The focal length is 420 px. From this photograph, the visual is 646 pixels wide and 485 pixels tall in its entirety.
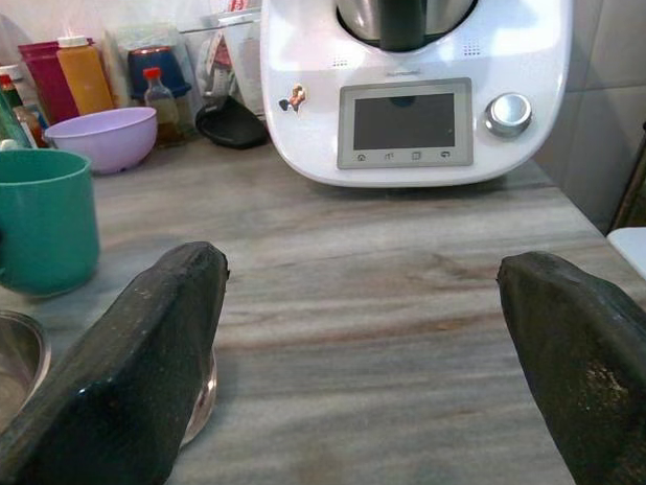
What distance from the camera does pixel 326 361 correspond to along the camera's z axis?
237 mm

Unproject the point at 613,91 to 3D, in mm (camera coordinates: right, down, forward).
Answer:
(450, -234, 654)

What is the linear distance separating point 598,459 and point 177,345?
0.071 meters

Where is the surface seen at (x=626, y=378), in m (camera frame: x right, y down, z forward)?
(0.043, 0.019, 0.060)

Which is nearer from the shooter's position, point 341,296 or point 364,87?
point 341,296

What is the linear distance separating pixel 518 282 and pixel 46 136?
0.597 meters

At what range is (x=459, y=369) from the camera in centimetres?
22.3

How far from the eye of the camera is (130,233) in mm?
400

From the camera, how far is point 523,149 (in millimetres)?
362

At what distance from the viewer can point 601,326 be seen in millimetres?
66

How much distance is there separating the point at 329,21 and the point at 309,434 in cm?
39.9

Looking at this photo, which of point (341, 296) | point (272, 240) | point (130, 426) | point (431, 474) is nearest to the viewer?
point (130, 426)

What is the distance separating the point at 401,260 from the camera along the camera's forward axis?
313 millimetres

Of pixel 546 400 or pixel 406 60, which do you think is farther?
pixel 406 60

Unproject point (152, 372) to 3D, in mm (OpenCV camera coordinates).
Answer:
(-26, 20, 63)

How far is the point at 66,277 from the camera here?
29.7cm

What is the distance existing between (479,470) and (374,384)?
6.2cm

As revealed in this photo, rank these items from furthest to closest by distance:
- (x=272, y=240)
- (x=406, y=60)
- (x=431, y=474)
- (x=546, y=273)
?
(x=406, y=60)
(x=272, y=240)
(x=431, y=474)
(x=546, y=273)

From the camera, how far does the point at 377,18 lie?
0.396m

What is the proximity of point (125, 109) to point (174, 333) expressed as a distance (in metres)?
0.640

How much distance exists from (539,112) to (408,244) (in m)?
0.168

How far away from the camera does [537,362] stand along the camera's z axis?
0.085m

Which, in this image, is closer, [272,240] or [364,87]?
[272,240]
